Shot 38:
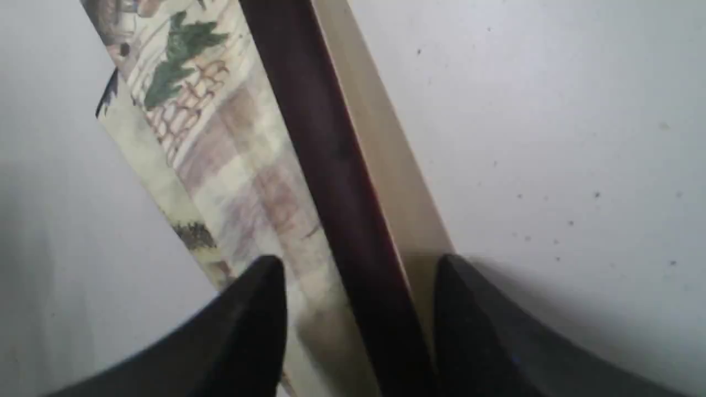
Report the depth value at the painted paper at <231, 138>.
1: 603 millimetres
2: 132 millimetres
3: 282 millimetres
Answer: 2
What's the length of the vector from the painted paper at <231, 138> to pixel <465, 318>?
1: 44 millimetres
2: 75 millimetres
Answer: 2
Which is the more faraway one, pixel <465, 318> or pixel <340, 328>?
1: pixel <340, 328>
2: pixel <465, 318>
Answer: 1
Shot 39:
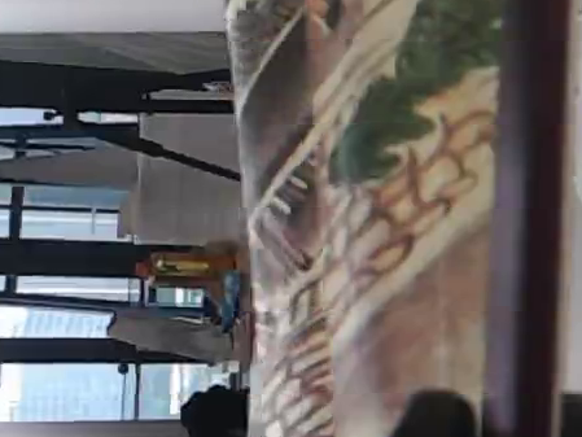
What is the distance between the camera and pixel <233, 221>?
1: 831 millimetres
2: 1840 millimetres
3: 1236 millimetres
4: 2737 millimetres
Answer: 4
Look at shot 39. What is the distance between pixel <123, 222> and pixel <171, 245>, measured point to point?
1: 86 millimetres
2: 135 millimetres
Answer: 2
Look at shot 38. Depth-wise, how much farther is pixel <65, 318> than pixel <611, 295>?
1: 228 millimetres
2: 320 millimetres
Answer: 1
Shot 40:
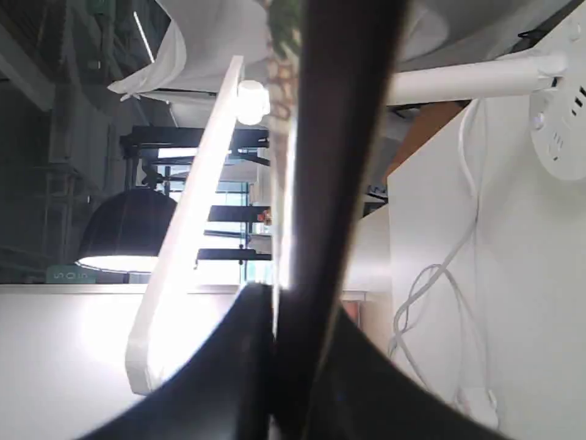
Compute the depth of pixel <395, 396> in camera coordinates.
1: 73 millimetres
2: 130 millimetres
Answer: 1
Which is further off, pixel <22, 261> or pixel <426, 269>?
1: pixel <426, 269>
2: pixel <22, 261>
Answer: 2
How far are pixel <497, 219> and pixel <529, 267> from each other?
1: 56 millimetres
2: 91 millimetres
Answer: 2
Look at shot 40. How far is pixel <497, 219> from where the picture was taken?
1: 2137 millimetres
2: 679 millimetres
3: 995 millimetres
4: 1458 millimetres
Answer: 2
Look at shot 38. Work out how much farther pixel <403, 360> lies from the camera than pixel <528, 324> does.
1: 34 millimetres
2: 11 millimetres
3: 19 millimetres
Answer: 1
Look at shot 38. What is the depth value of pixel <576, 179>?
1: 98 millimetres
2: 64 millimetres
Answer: 1
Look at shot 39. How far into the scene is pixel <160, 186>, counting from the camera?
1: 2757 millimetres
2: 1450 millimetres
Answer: 1
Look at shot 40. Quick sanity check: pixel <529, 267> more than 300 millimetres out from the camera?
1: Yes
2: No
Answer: 1
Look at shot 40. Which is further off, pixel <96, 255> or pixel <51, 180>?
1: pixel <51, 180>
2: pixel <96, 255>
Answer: 1
